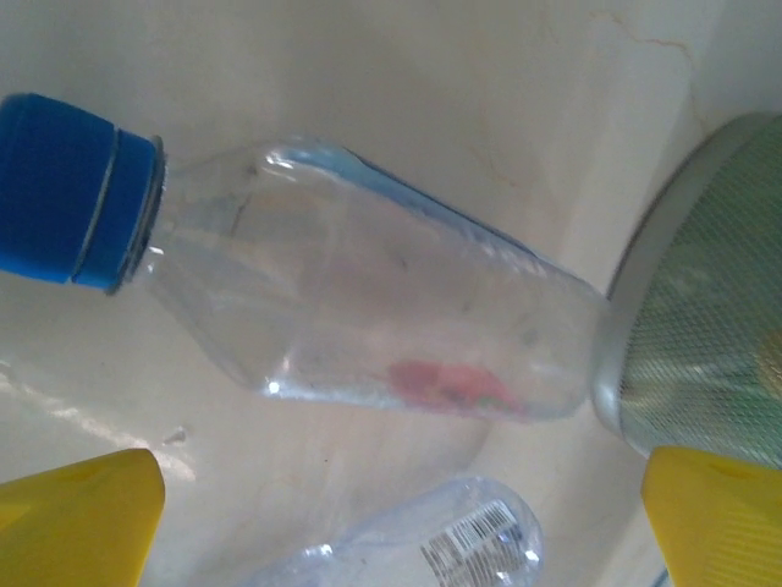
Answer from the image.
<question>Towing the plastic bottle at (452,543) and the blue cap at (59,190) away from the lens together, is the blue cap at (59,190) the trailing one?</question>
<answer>Yes</answer>
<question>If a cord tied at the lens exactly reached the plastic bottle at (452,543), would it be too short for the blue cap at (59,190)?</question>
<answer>No</answer>
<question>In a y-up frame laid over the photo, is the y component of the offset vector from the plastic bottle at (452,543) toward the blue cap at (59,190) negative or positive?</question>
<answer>Positive</answer>
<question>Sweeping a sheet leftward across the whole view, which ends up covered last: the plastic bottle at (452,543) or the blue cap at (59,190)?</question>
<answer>The blue cap</answer>
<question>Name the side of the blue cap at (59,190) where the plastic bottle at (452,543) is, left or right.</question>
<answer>Right</answer>
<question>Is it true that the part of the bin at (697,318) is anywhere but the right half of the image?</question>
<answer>No</answer>
